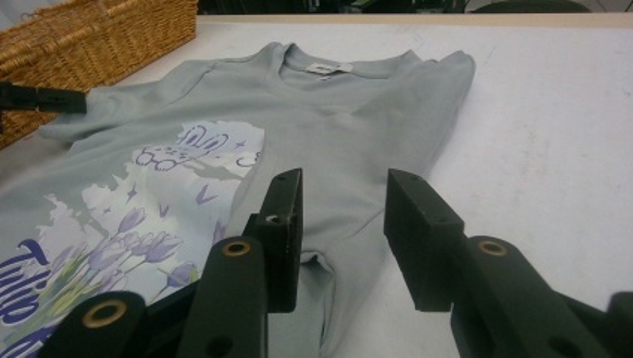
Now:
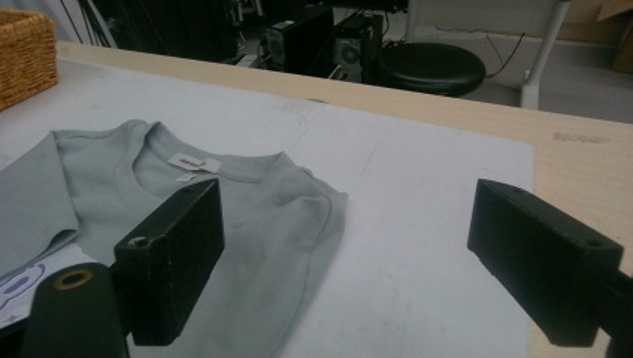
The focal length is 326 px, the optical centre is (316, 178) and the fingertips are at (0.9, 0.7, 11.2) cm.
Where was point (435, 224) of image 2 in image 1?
[566, 92]
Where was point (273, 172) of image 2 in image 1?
[402, 65]
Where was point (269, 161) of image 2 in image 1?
[396, 61]
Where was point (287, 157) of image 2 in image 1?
[414, 53]
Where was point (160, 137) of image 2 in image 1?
[294, 56]
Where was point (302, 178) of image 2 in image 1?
[429, 66]
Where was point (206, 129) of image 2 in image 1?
[332, 49]
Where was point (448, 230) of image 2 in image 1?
[581, 94]
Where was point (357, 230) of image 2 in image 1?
[487, 100]
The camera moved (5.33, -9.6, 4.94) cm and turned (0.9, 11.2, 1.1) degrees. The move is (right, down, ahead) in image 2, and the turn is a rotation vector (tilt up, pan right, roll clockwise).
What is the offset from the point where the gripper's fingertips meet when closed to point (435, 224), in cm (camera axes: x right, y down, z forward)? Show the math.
Match in image 1: (566, 92)
Lens distortion: small
With the camera's turn undone = (566, 92) rotated by (-0.9, -11.2, -1.1) degrees = (475, 103)
Shift in y = 103 - 224 = -121 px
Pixels from centre = 103 - 178 = -75 px
Depth = (focal length × move down - pixels from centre × move ahead) / shift = (326 × (-9.6) - (-75) × 4.94) / (-121) = (-3129.6 - (-370.5)) / (-121) = -2759.1 / (-121) = 22.8 cm
Right of the camera = (x - centre x) × depth / focal length = (435 - 316) × 22.8 / 326 = 8.3 cm
Down from the camera = (y - centre y) × depth / focal length = (224 - 178) × 22.8 / 326 = 3.2 cm
Offset = (right, down, depth) - fingertips = (8.3, 3.2, 22.8) - (0.9, 0.7, 11.2) = (7.4, 2.5, 11.6) cm
Between the fingers? no
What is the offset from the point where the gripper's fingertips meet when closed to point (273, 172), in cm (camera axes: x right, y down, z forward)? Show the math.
Match in image 1: (402, 65)
Lens distortion: small
With the camera's turn undone = (402, 65) rotated by (-0.9, -11.2, -1.1) degrees = (334, 73)
Shift in y = 73 - 172 = -99 px
Pixels from centre = 73 - 178 = -105 px
Depth = (focal length × move down - pixels from centre × move ahead) / shift = (326 × (-9.6) - (-105) × 4.94) / (-99) = (-3129.6 - (-518.7)) / (-99) = -2610.9 / (-99) = 26.4 cm
Right of the camera = (x - centre x) × depth / focal length = (273 - 316) × 26.4 / 326 = -3.5 cm
Down from the camera = (y - centre y) × depth / focal length = (172 - 178) × 26.4 / 326 = -0.5 cm
Offset = (right, down, depth) - fingertips = (-3.5, -0.5, 26.4) - (0.9, 0.7, 11.2) = (-4.4, -1.2, 15.2) cm
Between the fingers? no
